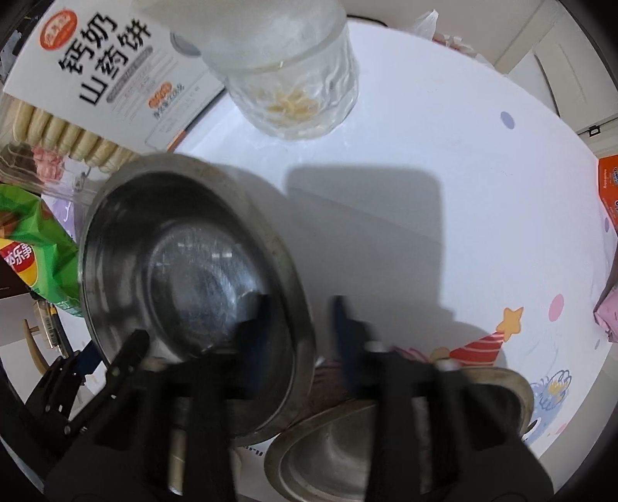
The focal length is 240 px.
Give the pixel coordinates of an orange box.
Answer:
(608,185)

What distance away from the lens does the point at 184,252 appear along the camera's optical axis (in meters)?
0.154

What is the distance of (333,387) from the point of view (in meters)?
0.143

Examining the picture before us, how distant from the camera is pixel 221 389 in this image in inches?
2.34

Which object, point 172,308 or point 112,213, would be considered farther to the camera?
point 172,308

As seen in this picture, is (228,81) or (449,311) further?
(449,311)

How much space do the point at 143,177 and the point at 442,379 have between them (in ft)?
0.544

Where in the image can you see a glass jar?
[294, 85]

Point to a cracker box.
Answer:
[104,77]

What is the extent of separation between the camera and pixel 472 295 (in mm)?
121

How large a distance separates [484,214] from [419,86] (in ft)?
0.313

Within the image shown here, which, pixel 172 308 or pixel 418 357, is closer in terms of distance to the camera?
pixel 418 357

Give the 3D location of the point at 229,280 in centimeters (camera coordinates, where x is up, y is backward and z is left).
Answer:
(-2.5, -14.9, 4.5)

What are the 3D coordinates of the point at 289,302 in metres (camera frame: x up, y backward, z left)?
(-0.023, -0.090, 0.004)

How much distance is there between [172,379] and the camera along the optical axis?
2.47 inches

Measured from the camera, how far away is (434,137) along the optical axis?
122mm

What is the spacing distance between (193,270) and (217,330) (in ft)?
0.149

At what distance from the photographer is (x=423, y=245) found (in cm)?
12.8

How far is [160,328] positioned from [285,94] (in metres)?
0.188

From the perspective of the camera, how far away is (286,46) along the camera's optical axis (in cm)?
6.5
